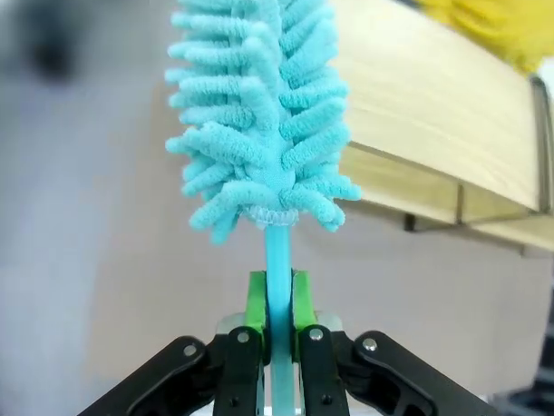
Operator: the depth at point (260, 246)?
(A) 34.3cm
(B) 59.4cm
Robot: B
Operator: Quick one: point (509, 85) nearer the lens than point (41, 268)?
(A) No
(B) Yes
Robot: B
Operator: Quick one: point (402, 139) or point (122, 116), which is farther out from the camera?
(A) point (122, 116)
(B) point (402, 139)
Robot: A
Operator: Of point (227, 267) and point (432, 74), which lies nearer to the camera?
(A) point (227, 267)
(B) point (432, 74)
Robot: B
Operator: Estimate the true distance between point (227, 267) and point (122, 116).
(A) 223.3cm
(B) 34.8cm
(C) 64.7cm
(D) 120.2cm
Robot: B
